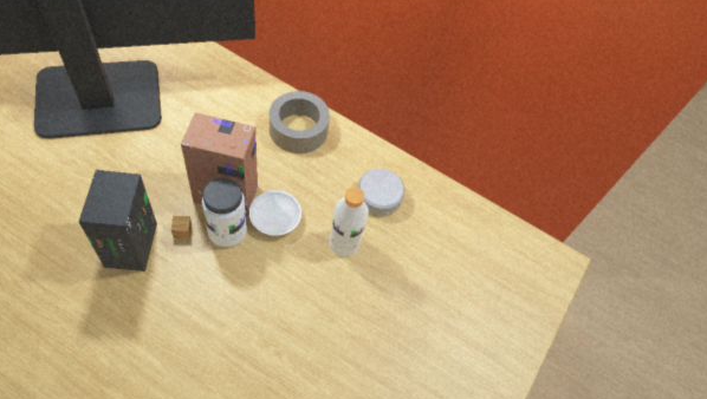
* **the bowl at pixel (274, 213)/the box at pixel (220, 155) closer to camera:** box
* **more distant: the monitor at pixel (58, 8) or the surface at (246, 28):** surface at (246, 28)
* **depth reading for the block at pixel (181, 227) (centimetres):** 99.9
